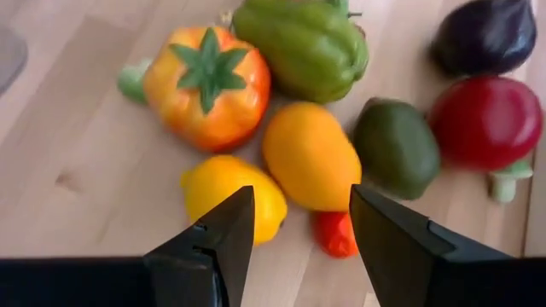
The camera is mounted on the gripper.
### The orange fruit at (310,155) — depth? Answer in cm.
Maybe 16.5 centimetres.

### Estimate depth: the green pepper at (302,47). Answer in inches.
Roughly 6.6 inches from the viewpoint.

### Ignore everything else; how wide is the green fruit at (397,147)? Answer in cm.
Probably around 6.3 centimetres.

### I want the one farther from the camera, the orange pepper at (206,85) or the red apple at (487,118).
I think the red apple.

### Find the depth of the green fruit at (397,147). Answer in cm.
About 18.2 centimetres from the camera.

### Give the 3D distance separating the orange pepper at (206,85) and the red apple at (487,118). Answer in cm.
That's roughly 18.3 centimetres.

